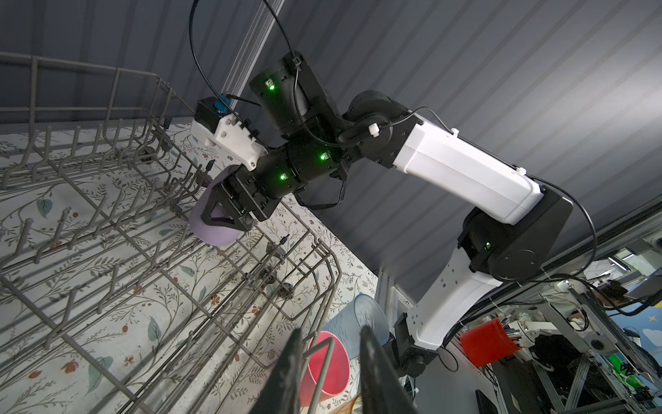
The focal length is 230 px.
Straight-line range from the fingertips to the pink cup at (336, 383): 322 mm.
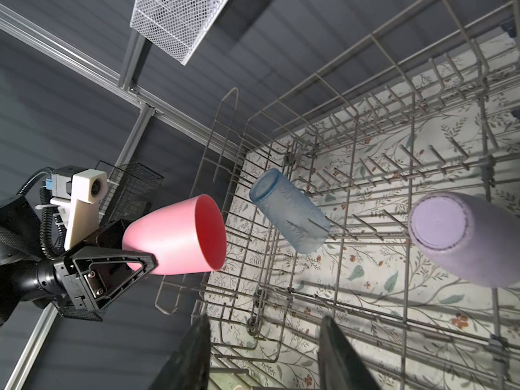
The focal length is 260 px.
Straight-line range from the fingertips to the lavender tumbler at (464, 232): 185 mm.
